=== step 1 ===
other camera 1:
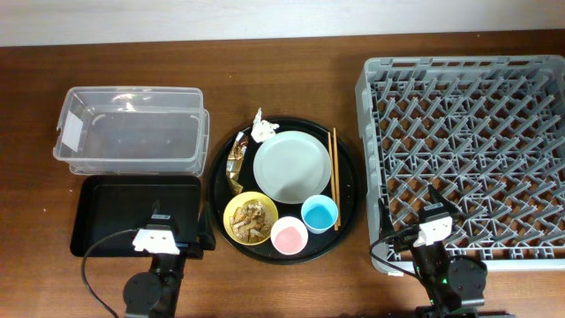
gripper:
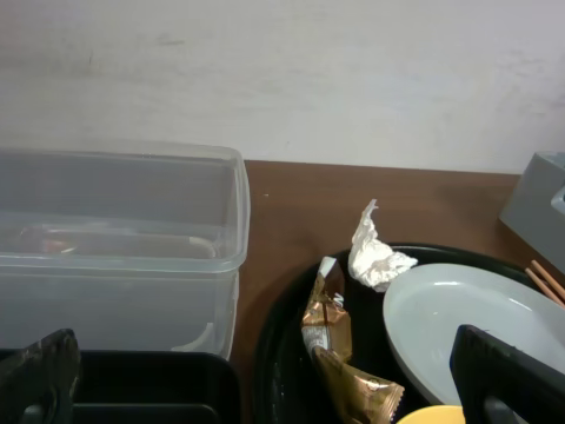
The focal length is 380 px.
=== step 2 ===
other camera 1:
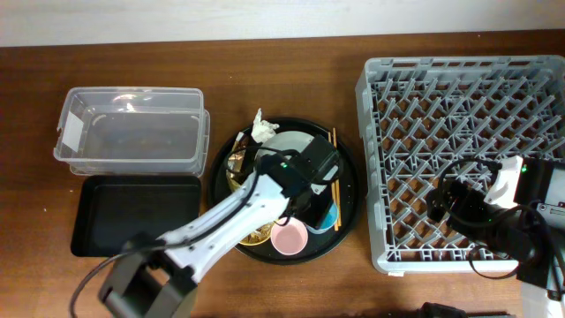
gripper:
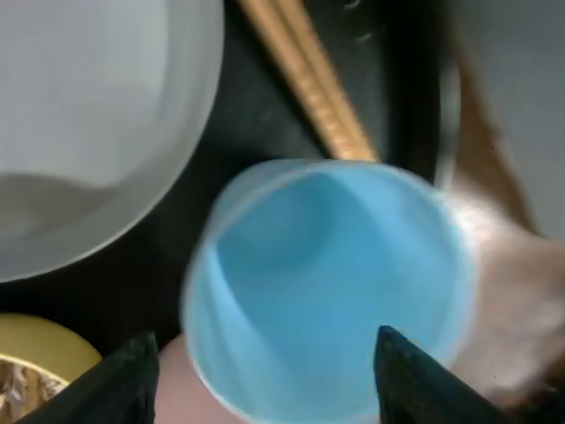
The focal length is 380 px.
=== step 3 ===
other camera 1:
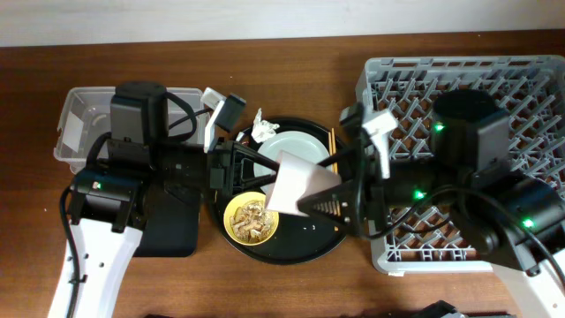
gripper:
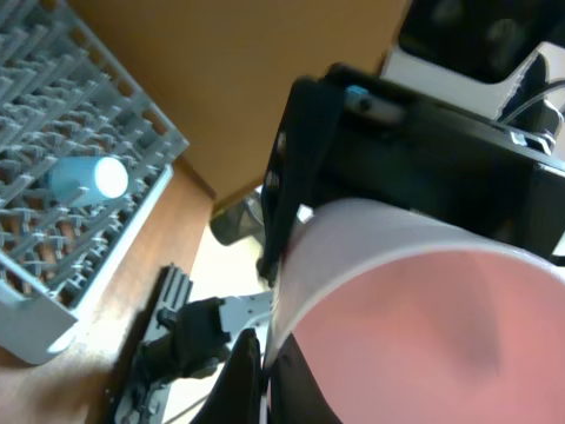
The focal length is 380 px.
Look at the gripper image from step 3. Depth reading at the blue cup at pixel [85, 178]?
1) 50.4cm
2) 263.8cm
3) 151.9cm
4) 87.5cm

1

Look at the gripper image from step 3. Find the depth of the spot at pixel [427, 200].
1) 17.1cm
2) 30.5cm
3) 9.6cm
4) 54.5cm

1

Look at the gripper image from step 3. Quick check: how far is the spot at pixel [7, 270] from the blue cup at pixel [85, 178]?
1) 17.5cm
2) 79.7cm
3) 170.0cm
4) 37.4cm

1

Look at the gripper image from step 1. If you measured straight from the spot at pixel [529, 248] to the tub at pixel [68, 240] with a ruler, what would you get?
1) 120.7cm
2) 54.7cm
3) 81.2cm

2

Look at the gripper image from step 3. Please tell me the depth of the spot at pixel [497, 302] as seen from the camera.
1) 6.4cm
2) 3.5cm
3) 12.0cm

3

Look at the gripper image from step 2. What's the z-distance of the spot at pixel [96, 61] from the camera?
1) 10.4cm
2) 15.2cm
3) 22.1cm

2

